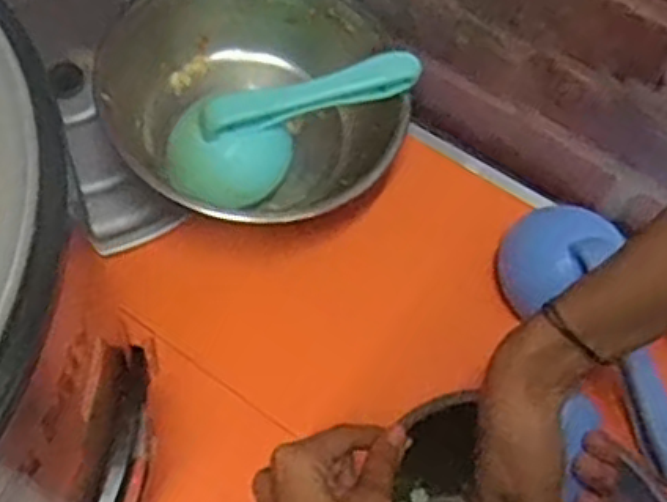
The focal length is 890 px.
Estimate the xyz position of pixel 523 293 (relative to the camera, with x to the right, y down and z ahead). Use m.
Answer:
(0.138, 0.030, 0.662)

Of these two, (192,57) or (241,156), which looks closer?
(241,156)

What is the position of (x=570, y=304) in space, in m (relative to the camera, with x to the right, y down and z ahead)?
(0.117, 0.026, 0.454)

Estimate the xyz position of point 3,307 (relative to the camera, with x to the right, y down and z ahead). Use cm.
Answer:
(-11.5, 2.0, 30.3)

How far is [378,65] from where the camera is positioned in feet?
2.153

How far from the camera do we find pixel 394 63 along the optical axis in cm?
65.3

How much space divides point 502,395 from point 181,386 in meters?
0.255

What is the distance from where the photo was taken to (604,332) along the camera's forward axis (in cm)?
45.1

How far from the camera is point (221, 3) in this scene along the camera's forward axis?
73.3cm

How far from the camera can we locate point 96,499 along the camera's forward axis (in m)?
0.452

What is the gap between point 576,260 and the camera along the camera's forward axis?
63.2cm

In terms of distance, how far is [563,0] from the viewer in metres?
0.600

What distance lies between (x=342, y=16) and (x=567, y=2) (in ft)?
0.651

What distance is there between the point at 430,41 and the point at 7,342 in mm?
487

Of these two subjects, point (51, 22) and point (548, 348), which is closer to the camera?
point (548, 348)

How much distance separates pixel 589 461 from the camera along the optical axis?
0.483 meters

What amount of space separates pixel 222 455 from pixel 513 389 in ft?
0.818

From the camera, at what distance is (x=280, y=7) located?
0.733 meters

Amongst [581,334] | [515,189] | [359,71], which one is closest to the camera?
[581,334]

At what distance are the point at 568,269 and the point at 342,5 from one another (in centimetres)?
27.9

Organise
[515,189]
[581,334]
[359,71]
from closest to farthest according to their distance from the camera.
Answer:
1. [581,334]
2. [359,71]
3. [515,189]

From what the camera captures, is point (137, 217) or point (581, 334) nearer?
point (581, 334)

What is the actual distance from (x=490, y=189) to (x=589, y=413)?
0.899ft
